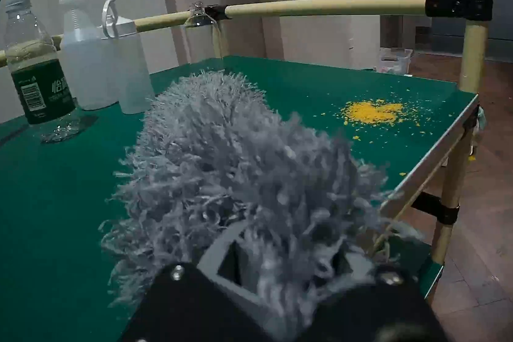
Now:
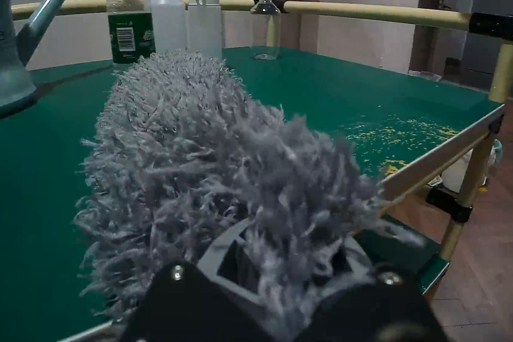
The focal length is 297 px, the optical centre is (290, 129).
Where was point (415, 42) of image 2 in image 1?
[382, 17]
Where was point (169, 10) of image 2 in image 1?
[87, 46]
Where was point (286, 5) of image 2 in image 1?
[228, 11]
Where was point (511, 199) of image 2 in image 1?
[501, 163]
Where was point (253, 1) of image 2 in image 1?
[189, 13]
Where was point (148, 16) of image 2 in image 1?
[55, 64]
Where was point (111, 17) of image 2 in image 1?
[14, 76]
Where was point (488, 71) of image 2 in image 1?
[458, 40]
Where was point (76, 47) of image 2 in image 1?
hidden
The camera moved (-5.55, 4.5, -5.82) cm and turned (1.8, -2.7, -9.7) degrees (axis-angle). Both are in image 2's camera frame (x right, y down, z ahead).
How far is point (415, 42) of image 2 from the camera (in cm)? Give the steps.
Same point in image 1: (382, 17)
Lens distortion: small
With the camera's turn undone = (382, 17) rotated by (-1.8, 2.7, 9.7) degrees = (413, 44)
Shift in x = 413 - 415 = -2 px, too small to triangulate
Estimated depth ≈ 349.1 cm
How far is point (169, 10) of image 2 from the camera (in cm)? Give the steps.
Same point in image 1: (87, 46)
Lens distortion: too large to triangulate
Estimated depth ≈ 48.3 cm
